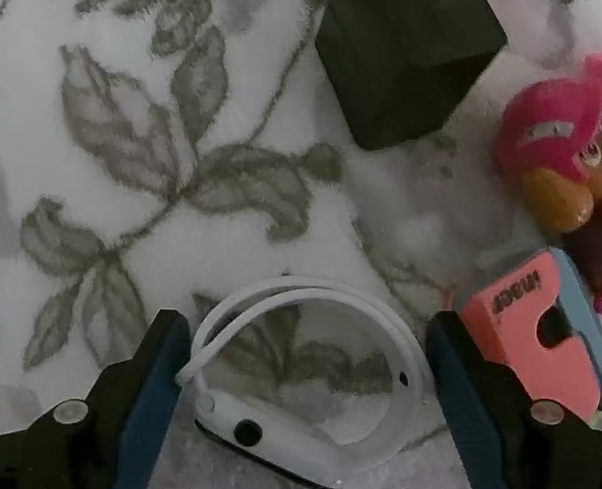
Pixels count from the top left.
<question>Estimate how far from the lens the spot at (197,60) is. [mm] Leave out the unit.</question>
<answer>137</answer>
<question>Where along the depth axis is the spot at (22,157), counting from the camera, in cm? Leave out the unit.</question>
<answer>13</answer>
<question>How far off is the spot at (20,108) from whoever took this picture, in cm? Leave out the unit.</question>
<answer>13</answer>
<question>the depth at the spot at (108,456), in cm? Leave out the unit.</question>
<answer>7</answer>
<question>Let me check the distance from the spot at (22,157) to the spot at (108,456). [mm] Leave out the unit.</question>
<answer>103</answer>
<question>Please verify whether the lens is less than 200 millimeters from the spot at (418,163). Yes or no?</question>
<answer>Yes.</answer>
